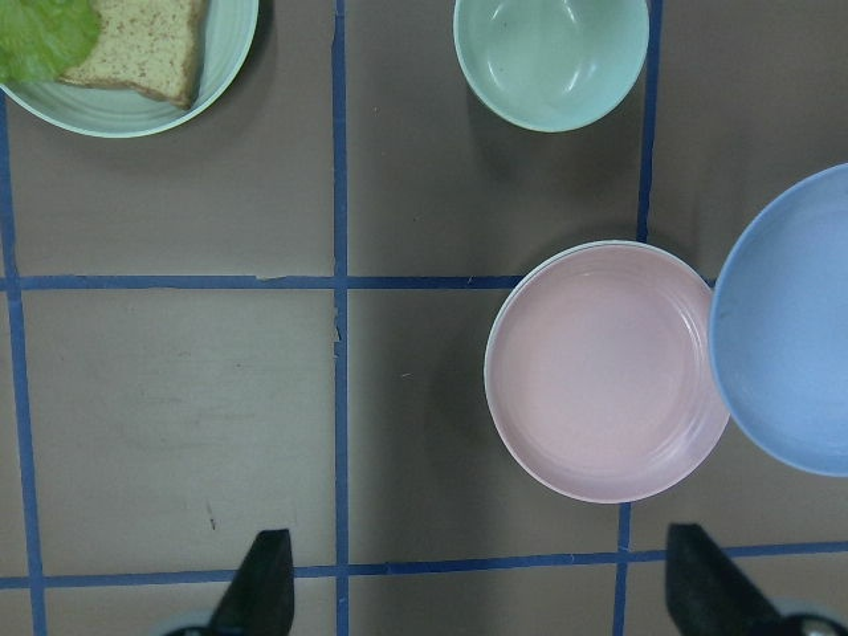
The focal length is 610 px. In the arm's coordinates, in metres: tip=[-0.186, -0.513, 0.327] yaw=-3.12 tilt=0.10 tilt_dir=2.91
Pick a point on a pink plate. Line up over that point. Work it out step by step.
Pink plate: at (607, 407)
Spot straight below the gripper: (404, 337)
Offset right in the picture ≈ 0.169 m
Offset up in the picture ≈ -0.062 m
Picture right, in the arm's axes = (cos(yaw), sin(yaw)) = (cos(-3.12), sin(-3.12)) = (-1.000, -0.022)
Picture up, in the arm's axes = (-sin(yaw), cos(yaw)) = (0.022, -1.000)
Move = offset right × picture right + offset up × picture up = 0.169 × (-1.000, -0.022) + (-0.062) × (0.022, -1.000) = (-0.170, 0.058) m
Goal = tip + move = (-0.186, -0.513) + (-0.170, 0.058) = (-0.356, -0.455) m
Length of the move = √((-0.170)² + 0.058²) = 0.180 m
Lined up before the move (within 0.02 m)? 0.180 ≥ 0.02, so no
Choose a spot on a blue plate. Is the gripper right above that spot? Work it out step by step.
Blue plate: at (778, 314)
Spot straight below the gripper: (404, 337)
Offset right in the picture ≈ 0.280 m
Offset up in the picture ≈ 0.021 m
Picture right, in the arm's axes = (cos(yaw), sin(yaw)) = (cos(-3.12), sin(-3.12)) = (-1.000, -0.022)
Picture up, in the arm's axes = (-sin(yaw), cos(yaw)) = (0.022, -1.000)
Move = offset right × picture right + offset up × picture up = 0.280 × (-1.000, -0.022) + 0.021 × (0.022, -1.000) = (-0.280, -0.027) m
Goal = tip + move = (-0.186, -0.513) + (-0.280, -0.027) = (-0.466, -0.540) m
Length of the move = √((-0.280)² + (-0.027)²) = 0.281 m
Lined up (within 0.02 m)? 0.281 ≥ 0.02, so no
